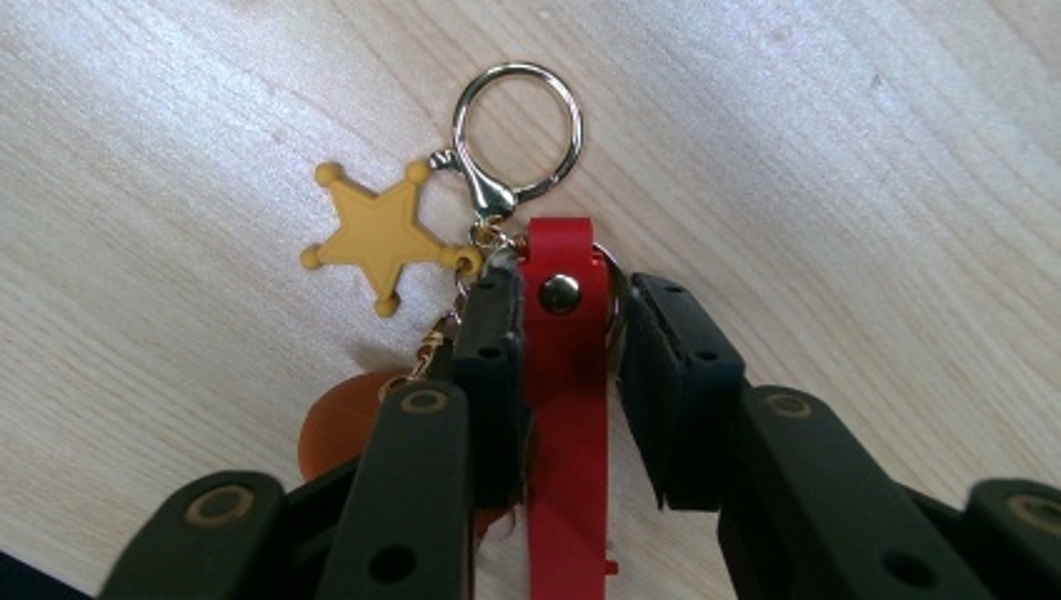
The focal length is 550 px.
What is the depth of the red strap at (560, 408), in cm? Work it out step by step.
True size ≈ 1.2 cm
Edges: (534, 408), (604, 408)
Size in the image = 604 − 534 = 70 px
Depth = focal length × true size ÷ size in the image = 550 × 1.2 ÷ 70 = 9.4 cm
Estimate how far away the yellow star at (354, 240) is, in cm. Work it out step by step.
True size ≈ 2.5 cm
Edges: (304, 266), (417, 208)
Size in the image = √((417 − 304)² + (266 − 208)²) = 127 px
Depth = focal length × true size ÷ size in the image = 550 × 2.5 ÷ 127 = 10.8 cm
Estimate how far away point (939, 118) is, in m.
0.100
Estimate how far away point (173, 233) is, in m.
0.102
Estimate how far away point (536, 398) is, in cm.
9.1
